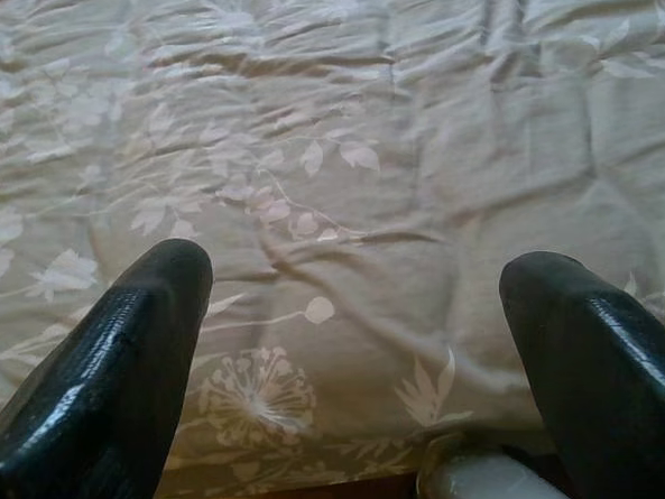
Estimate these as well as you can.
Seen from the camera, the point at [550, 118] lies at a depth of 14.8 inches.
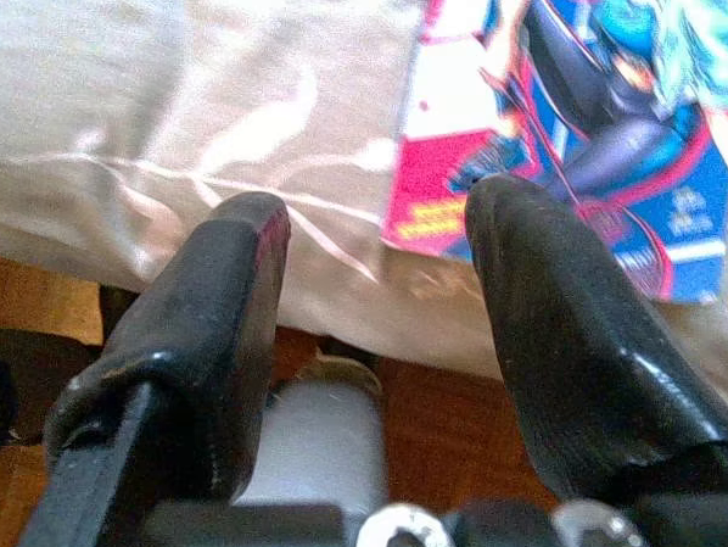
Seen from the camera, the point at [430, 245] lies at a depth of 7.9 inches.
